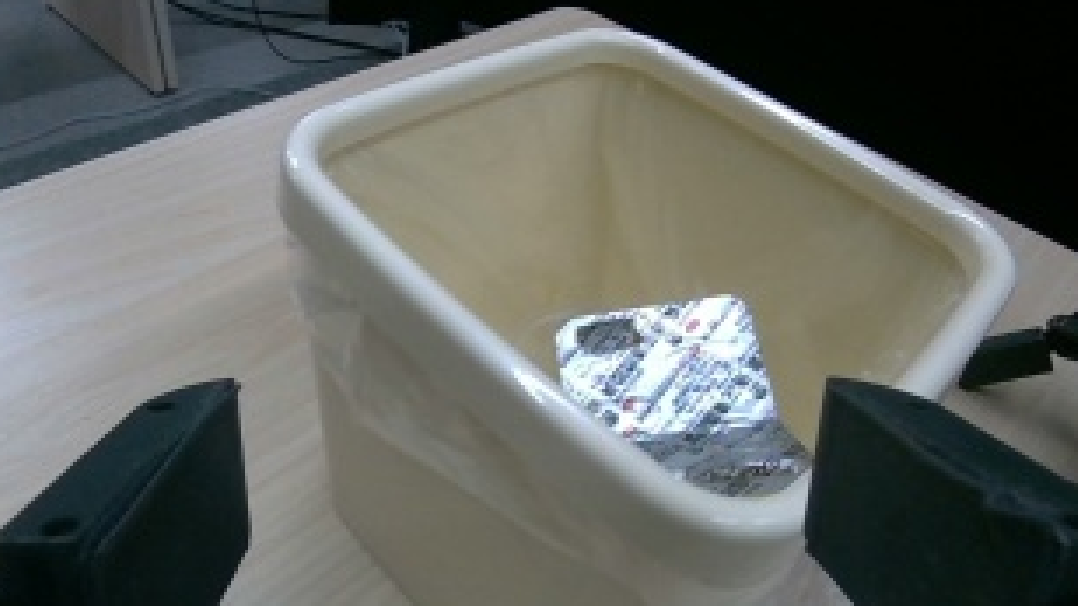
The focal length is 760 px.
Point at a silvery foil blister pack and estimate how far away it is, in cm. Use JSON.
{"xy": [659, 362], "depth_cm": 21.9}
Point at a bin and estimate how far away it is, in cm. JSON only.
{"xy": [568, 180], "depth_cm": 29.3}
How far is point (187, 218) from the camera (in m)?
0.404
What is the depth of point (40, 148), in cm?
148.4
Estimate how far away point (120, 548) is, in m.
0.067
